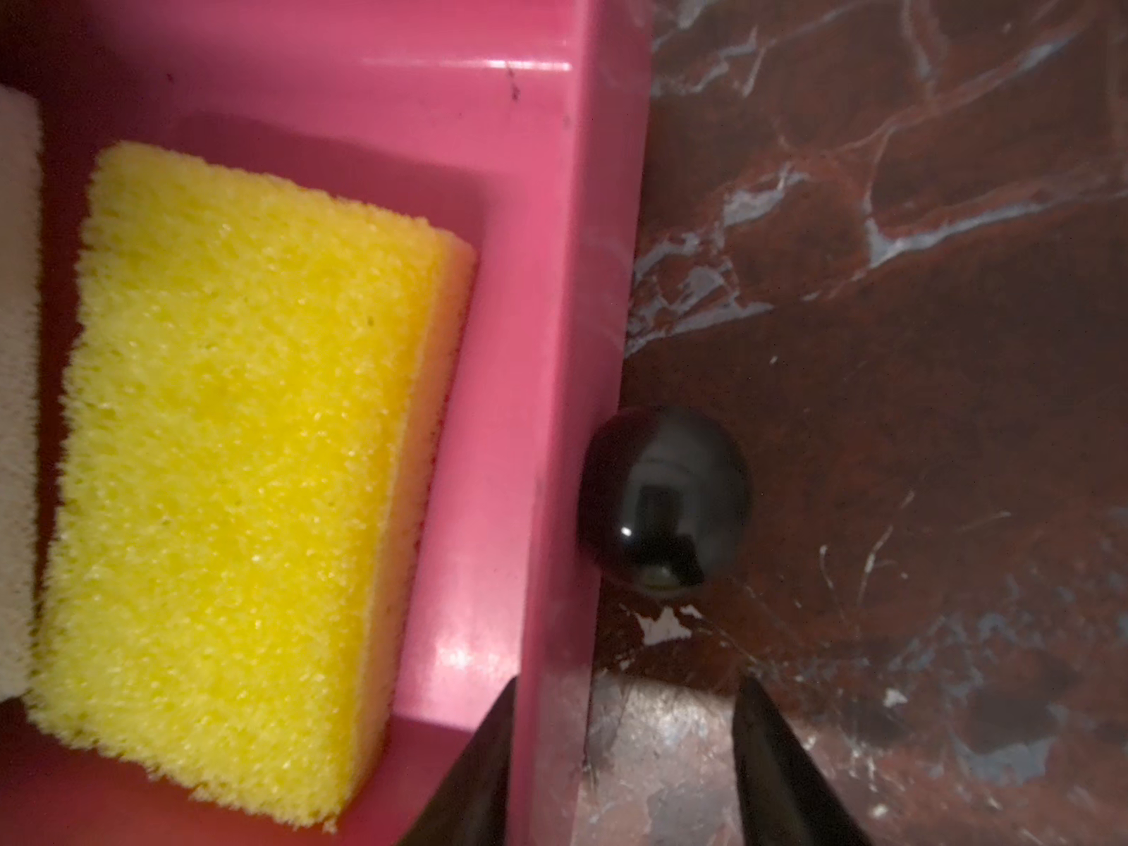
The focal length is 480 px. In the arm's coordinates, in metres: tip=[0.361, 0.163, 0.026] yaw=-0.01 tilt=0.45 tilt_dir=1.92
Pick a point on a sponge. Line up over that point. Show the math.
Sponge: at (257, 377)
Spot straight below the gripper: (645, 651)
Error right in the image ≈ -0.083 m
Error up in the image ≈ 0.060 m
Image right, in the arm's axes = (cos(yaw), sin(yaw)) = (cos(-0.01), sin(-0.01)) = (1.000, -0.010)
Image up, in the arm's axes = (-sin(yaw), cos(yaw)) = (0.010, 1.000)
Move = error right × image right + error up × image up = -0.083 × (1.000, -0.010) + 0.060 × (0.010, 1.000) = (-0.082, 0.061) m
Goal = tip + move = (0.361, 0.163) + (-0.082, 0.061) = (0.279, 0.224) m
Length of the move = √((-0.082)² + 0.061²) = 0.102 m
Lined up before the move (within 0.02 m)? 0.102 ≥ 0.02, so no
